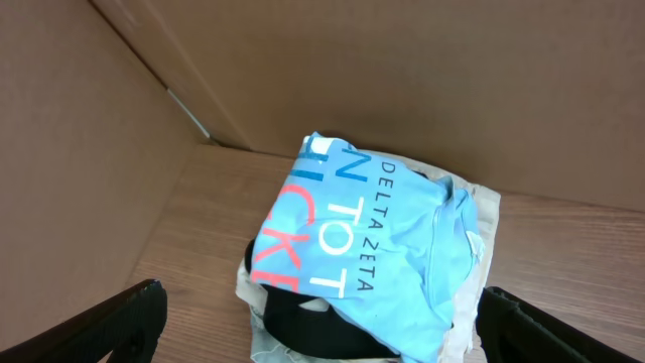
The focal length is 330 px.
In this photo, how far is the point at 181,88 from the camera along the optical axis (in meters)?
0.477

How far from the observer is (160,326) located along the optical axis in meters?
0.094

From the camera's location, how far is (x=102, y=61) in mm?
403

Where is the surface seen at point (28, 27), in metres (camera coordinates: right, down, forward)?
(-0.296, -0.155, 0.326)

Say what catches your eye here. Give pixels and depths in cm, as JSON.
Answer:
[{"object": "cardboard wall", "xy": [404, 70], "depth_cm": 32.3}, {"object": "T-shirt", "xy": [373, 242], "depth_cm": 32.8}, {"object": "black folded garment", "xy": [323, 318], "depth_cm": 32.0}]

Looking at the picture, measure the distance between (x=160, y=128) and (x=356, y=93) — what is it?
1.084 ft

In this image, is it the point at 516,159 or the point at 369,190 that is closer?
the point at 369,190

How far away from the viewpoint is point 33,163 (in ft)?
1.163

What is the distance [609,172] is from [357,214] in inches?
12.92

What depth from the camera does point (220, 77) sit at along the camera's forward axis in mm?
410

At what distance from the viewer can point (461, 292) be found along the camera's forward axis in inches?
15.49

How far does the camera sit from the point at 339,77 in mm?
356

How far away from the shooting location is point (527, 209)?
0.488 meters

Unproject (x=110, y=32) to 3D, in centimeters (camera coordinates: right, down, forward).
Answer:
(-26.6, -18.7, 40.4)

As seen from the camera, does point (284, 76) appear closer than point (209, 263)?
Yes

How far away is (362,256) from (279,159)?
311mm

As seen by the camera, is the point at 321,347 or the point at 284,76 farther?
the point at 284,76

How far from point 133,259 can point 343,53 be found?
45.6 centimetres
